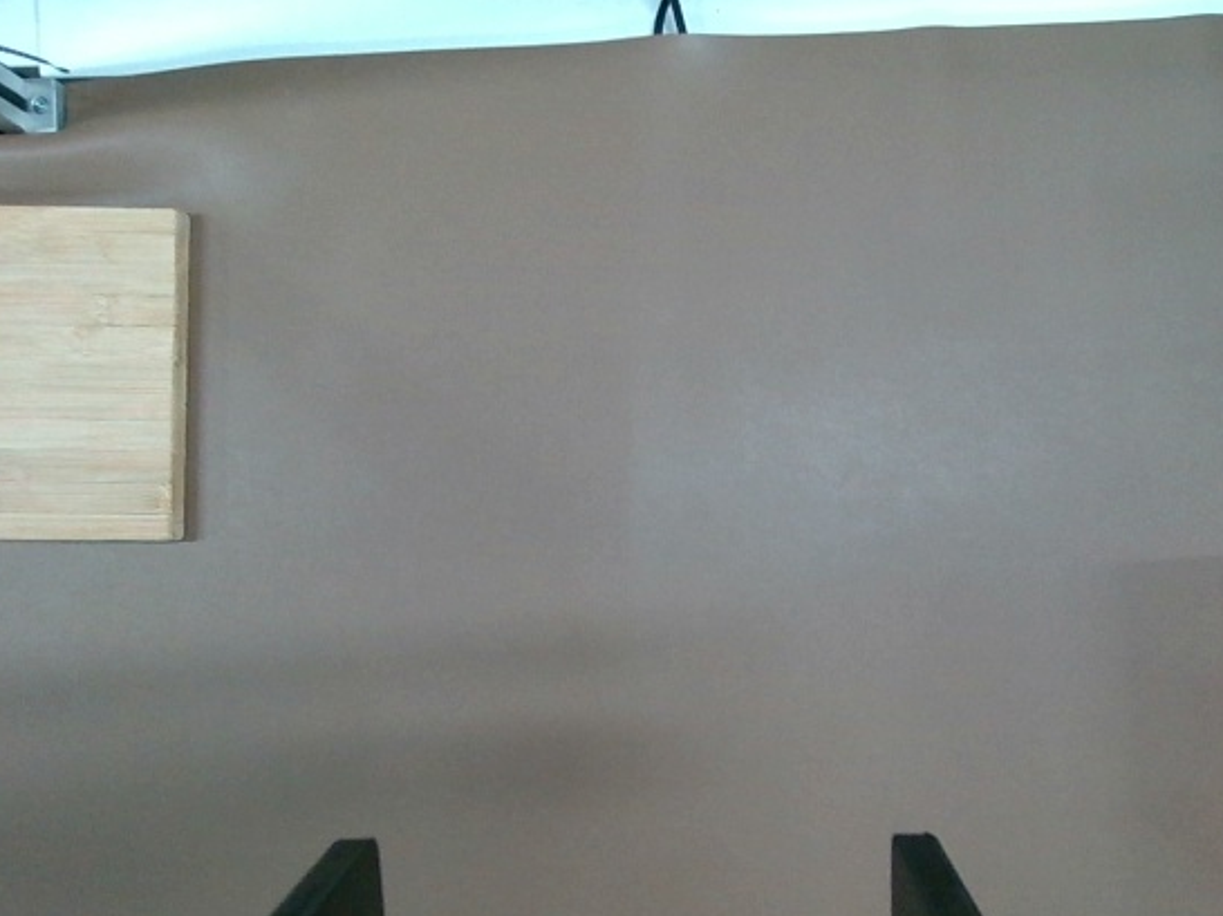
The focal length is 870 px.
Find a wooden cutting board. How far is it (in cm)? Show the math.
Pixel: (81, 292)
Edge pixels: (81, 209), (81, 538)
Span in pixels = 538 − 209 = 329 px
Actual span ≈ 23.8 cm
Depth = focal length × actual span / span in pixels = 870 × 23.8 / 329 = 62.9 cm
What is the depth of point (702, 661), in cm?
62.7
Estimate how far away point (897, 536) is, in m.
0.626
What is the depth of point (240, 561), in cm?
63.2
